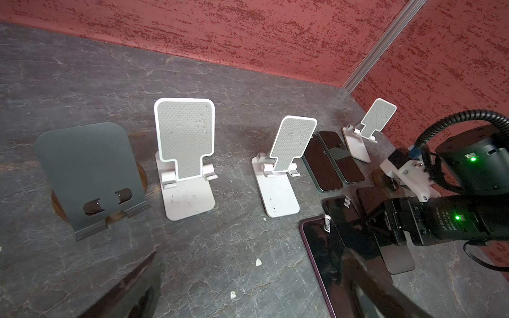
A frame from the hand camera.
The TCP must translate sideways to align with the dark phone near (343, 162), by 23 cm to the right.
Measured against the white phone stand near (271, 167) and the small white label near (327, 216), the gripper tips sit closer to the white phone stand.
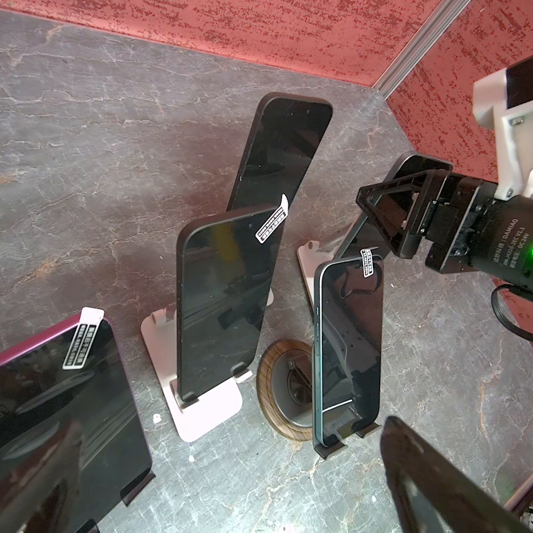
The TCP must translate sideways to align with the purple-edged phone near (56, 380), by 8 cm to the left.
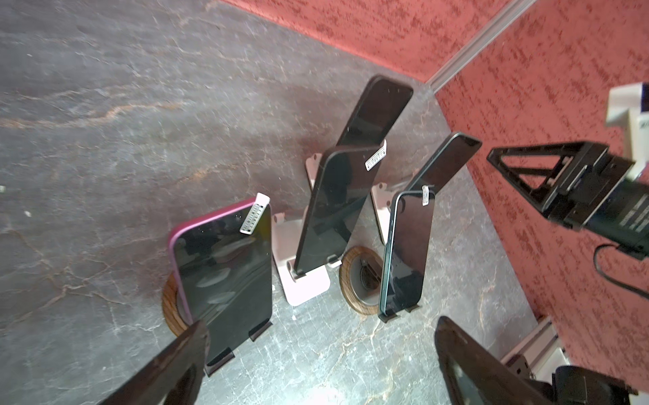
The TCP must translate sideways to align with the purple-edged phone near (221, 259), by 7 cm to the left.
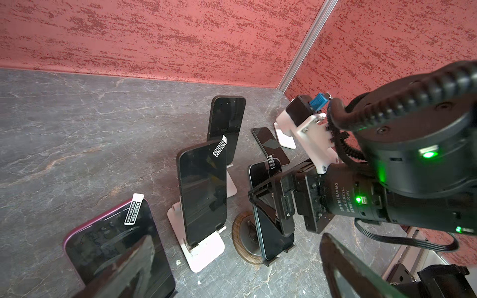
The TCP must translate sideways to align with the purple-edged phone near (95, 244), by 13 cm to the left.
